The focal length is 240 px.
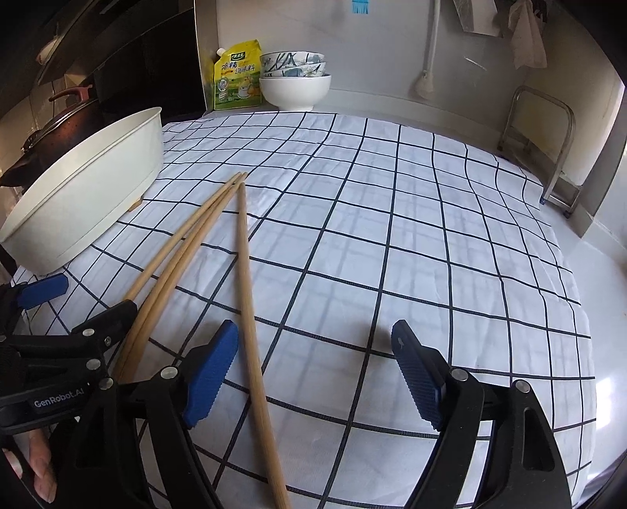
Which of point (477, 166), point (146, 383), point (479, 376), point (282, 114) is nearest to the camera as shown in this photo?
point (146, 383)

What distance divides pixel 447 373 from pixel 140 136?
28.7 cm

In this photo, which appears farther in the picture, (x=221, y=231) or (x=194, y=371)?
(x=221, y=231)

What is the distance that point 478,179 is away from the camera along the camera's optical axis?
23.9 cm

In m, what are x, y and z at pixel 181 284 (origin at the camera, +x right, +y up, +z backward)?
(-0.087, -0.011, -0.140)

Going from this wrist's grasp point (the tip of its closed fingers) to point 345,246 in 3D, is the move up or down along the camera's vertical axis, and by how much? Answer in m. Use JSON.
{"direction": "up", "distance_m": 0.050}

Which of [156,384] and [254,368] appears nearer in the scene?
[156,384]

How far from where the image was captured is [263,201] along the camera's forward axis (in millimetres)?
193

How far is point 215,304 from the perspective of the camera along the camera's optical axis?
0.435 ft

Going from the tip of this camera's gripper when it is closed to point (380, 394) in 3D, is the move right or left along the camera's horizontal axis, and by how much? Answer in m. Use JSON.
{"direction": "right", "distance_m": 0.030}

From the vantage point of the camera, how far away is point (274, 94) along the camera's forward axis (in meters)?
0.340

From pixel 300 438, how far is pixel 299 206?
162mm

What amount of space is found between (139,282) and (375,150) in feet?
0.925

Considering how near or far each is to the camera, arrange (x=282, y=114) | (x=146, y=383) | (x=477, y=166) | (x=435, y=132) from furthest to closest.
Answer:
1. (x=435, y=132)
2. (x=282, y=114)
3. (x=477, y=166)
4. (x=146, y=383)

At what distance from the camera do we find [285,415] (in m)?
0.094

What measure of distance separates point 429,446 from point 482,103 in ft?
1.830

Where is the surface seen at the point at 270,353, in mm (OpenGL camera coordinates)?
(-22, -43, -115)

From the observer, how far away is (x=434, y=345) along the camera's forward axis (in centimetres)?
11.6

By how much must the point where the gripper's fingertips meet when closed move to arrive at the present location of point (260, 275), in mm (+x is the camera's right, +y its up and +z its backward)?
(-34, 32, -16)

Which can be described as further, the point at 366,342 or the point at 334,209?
the point at 334,209

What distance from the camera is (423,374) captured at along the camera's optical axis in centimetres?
7.5

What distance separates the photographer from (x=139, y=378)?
9.8 cm

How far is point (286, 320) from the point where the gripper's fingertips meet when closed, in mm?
18

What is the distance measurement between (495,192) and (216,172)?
33.0cm

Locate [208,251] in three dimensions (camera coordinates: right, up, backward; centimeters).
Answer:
(-7.4, 1.1, -15.8)

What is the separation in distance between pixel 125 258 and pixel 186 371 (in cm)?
14.4

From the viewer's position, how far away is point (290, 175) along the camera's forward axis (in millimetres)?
220
